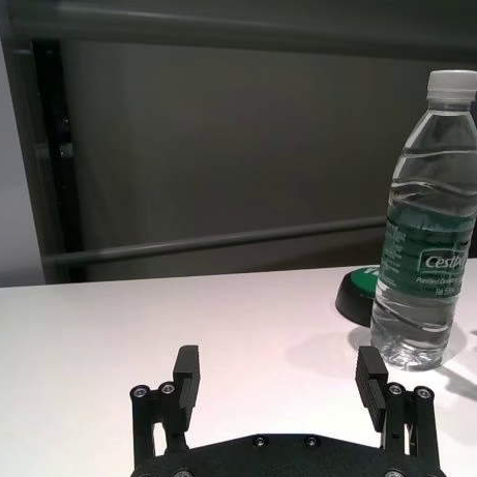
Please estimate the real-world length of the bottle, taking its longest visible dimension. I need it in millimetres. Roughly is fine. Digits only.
215
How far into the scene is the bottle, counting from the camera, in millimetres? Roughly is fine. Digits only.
279
